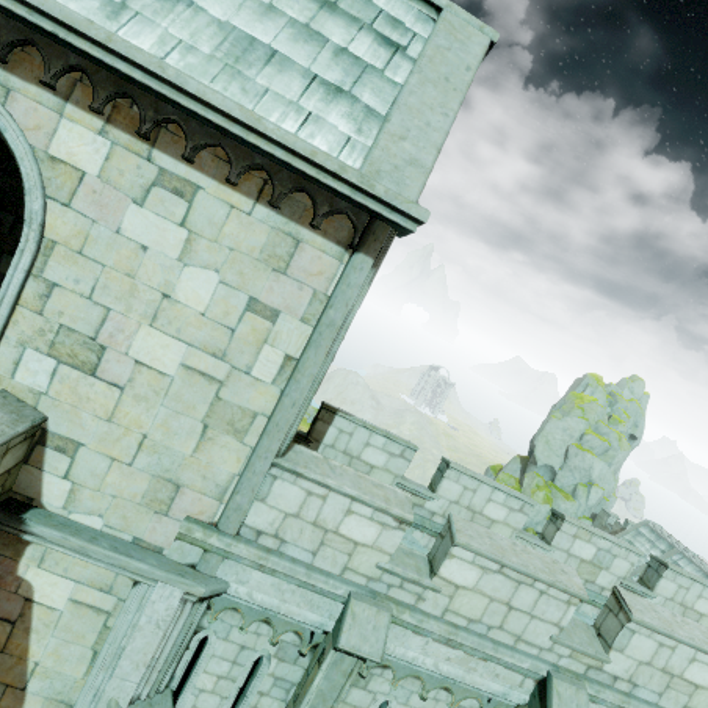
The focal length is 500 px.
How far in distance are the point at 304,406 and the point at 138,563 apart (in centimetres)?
294

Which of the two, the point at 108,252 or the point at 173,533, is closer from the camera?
the point at 108,252

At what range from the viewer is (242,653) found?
7671 mm

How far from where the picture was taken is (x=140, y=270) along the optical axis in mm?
6455

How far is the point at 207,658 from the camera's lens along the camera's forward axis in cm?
764

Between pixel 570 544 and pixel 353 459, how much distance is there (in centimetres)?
543

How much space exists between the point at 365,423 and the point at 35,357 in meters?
5.91

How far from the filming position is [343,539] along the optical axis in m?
7.21

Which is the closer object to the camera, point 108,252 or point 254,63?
point 254,63

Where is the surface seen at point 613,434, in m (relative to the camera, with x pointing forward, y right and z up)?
(45.85, 24.68, -7.61)

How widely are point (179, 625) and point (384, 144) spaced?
6.95 meters

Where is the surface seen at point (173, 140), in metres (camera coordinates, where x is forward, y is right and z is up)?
(6.20, -2.15, 2.58)

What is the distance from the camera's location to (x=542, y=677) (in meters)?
7.64

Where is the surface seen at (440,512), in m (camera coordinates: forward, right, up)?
(10.87, 1.94, -3.47)

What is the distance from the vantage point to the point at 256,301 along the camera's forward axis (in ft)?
21.6

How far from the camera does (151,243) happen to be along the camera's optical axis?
640 centimetres

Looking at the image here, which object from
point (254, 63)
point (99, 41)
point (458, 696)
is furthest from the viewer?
point (458, 696)

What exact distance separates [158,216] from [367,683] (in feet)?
24.5

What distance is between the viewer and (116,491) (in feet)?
22.8

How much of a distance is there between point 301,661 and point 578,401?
4745 cm

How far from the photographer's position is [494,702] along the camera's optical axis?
7988mm

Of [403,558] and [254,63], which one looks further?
[403,558]

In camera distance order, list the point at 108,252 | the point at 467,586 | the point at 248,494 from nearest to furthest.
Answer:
the point at 108,252
the point at 248,494
the point at 467,586
